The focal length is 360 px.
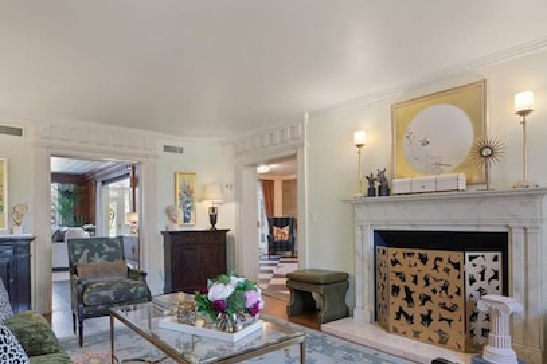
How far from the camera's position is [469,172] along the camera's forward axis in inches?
129

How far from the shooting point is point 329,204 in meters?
4.40

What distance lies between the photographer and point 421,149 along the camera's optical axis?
3.60m

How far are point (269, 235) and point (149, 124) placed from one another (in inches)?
248

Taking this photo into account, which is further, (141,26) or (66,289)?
(66,289)

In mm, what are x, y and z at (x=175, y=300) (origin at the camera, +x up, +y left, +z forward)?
(-1006, 825, 2913)

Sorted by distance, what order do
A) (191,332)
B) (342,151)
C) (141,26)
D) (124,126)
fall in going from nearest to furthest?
(191,332) → (141,26) → (342,151) → (124,126)

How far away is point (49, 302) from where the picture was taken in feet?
14.1

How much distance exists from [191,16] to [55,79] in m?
1.79

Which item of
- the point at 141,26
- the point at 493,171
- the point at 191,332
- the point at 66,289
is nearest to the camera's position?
the point at 191,332

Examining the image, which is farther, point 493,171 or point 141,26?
point 493,171

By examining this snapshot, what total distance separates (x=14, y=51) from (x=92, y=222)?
27.2 ft

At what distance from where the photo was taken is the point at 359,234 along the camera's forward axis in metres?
3.89

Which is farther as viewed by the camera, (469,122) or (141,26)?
(469,122)

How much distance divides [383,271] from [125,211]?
8486 millimetres

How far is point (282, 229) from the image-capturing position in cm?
1045

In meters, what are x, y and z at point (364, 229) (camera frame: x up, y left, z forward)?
(-0.53, -0.97, 3.85)

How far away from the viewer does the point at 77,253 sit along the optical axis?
4.12 m

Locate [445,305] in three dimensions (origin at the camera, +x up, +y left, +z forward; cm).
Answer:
(-108, -147, 305)

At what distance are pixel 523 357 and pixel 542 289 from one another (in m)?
0.54

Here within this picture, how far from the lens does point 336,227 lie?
169 inches

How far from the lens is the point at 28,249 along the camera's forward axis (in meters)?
3.91

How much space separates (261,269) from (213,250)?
272 centimetres
